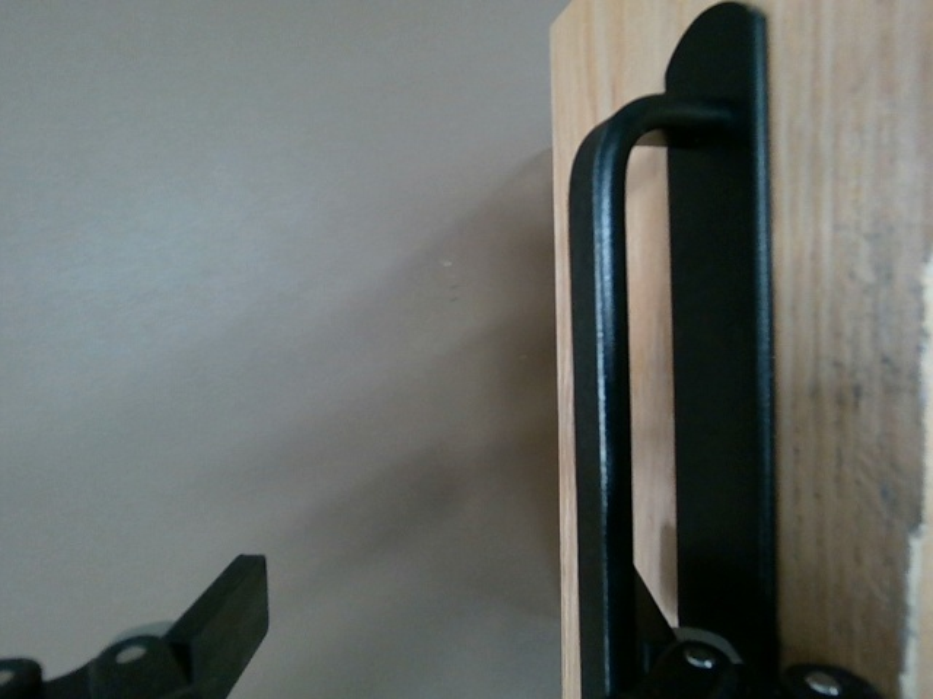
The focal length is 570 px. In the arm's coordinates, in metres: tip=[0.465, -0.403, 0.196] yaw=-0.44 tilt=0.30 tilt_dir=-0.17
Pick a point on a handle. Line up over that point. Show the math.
Handle: at (596, 439)
Spot straight below the gripper: (360, 420)
Gap right in the picture ≈ 0.019 m
Gap up in the picture ≈ 0.041 m (measured in the arm's xy plane; from this camera angle, the point appears below the landing spot)
Picture right, in the arm's axes = (cos(yaw), sin(yaw)) = (cos(-0.44), sin(-0.44)) = (0.905, -0.426)
Picture up, in the arm's axes = (-sin(yaw), cos(yaw)) = (0.426, 0.905)
Move = gap right × picture right + gap up × picture up = 0.019 × (0.905, -0.426) + 0.041 × (0.426, 0.905) = (0.035, 0.029) m
Target = tip + move = (0.465, -0.403) + (0.035, 0.029) = (0.500, -0.374) m
Length of the move = √(0.035² + 0.029²) = 0.045 m
Lined up before the move (within 0.02 m)? 0.045 ≥ 0.02, so no
